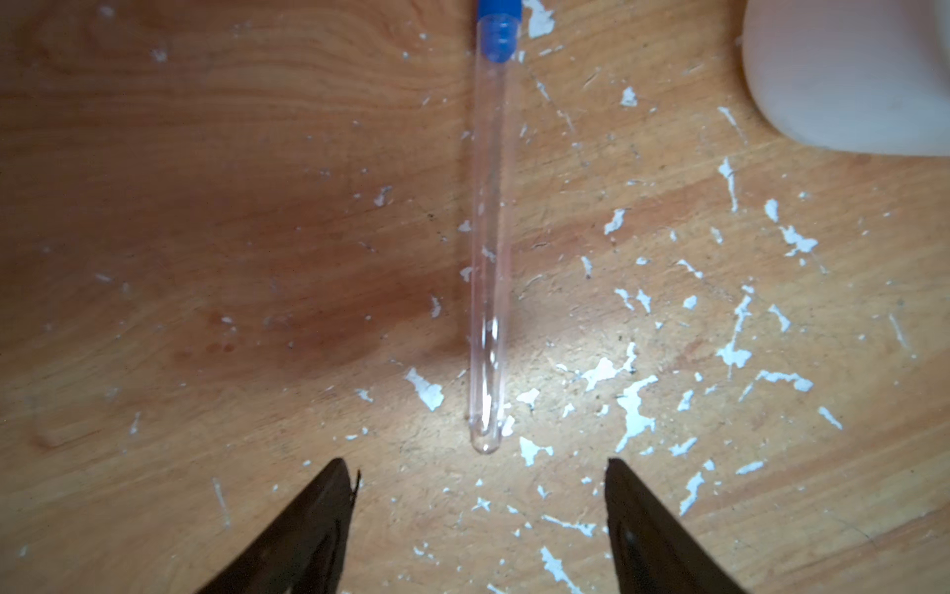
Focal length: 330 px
Seen from the wrist camera, the test tube is offset from the fingertips by 0.8 cm to the right.
The test tube has a depth from the camera of 12.5 cm.
Viewed through the wrist-mounted camera, the test tube is displaced vertically from the gripper's boresight by 8.8 cm up.
